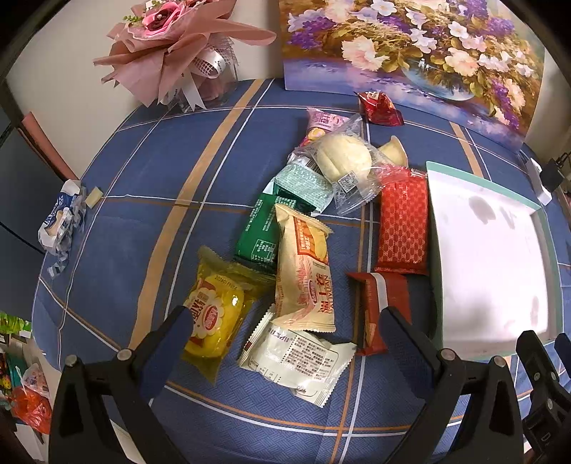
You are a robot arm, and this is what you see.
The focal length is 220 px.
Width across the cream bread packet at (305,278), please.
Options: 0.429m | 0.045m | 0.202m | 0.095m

0.045m

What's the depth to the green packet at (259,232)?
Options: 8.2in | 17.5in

8.2in

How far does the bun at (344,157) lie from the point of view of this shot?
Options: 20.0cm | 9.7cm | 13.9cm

20.0cm

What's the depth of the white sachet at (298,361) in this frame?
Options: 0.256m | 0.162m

0.162m

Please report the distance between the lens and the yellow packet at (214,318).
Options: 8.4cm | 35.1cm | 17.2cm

17.2cm

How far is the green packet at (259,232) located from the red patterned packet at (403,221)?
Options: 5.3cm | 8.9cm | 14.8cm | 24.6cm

14.8cm

